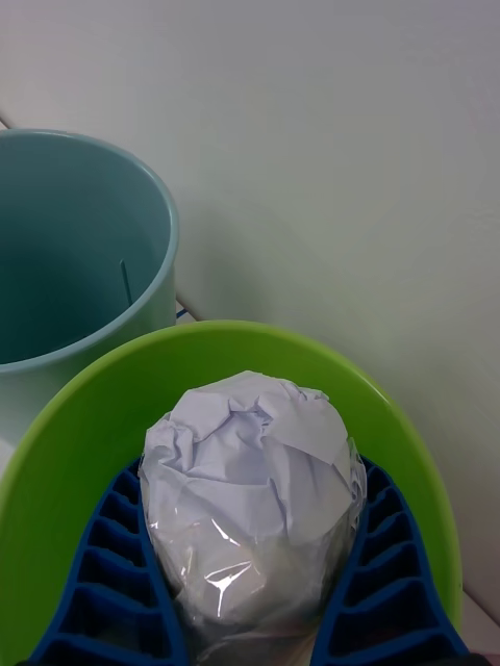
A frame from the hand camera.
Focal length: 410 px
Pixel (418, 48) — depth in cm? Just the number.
16.2

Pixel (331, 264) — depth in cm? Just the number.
26.4

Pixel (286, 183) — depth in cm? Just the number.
25.5

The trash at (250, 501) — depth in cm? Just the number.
9.0

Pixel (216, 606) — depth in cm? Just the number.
8.3

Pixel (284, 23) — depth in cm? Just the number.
19.9

